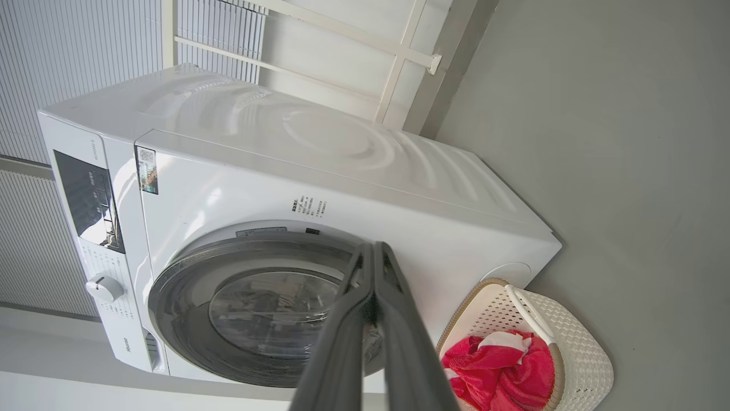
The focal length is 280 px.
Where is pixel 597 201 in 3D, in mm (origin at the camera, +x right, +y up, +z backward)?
(391, 2, -460)

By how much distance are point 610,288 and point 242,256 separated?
0.551 metres

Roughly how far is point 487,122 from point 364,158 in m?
0.488

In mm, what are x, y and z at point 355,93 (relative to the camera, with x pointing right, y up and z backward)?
(-41, 479, -1218)

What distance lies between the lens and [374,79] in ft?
3.912

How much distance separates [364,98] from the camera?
1243 millimetres

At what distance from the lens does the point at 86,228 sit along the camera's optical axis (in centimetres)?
42.3

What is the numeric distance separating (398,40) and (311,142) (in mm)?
854

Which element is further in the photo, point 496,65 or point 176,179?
point 496,65

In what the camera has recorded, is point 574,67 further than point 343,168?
Yes

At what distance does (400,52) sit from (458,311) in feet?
3.175

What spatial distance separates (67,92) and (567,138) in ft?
5.790

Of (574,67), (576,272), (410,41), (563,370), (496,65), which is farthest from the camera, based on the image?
(410,41)

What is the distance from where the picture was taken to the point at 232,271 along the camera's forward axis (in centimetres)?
44.5

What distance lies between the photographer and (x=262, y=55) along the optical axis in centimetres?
112.3

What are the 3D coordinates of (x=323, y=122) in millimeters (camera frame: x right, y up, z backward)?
(-93, 182, -630)

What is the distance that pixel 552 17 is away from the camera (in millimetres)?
642

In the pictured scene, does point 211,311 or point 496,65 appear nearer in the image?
point 211,311

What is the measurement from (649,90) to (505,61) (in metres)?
0.456

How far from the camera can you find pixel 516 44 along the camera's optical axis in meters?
0.763

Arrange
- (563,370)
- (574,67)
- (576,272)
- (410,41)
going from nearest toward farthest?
1. (563,370)
2. (576,272)
3. (574,67)
4. (410,41)

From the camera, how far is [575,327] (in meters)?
0.406

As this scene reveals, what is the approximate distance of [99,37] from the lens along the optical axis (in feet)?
3.358
